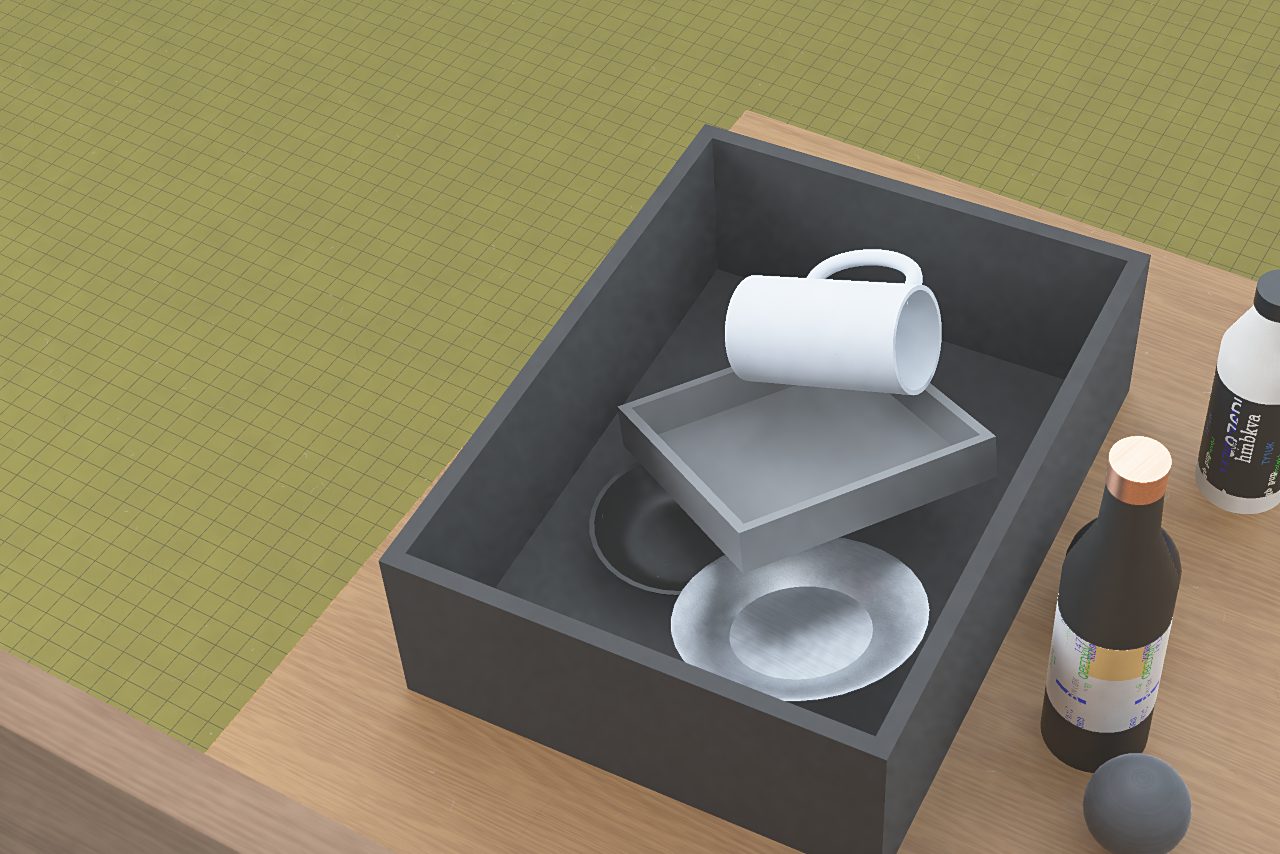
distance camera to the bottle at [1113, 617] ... 1.1 m
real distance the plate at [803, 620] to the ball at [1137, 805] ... 0.2 m
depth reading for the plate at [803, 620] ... 1.3 m
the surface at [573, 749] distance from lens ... 1.2 m
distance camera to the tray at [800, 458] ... 1.3 m
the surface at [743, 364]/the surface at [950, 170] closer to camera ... the surface at [743, 364]
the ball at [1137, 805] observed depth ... 1.2 m
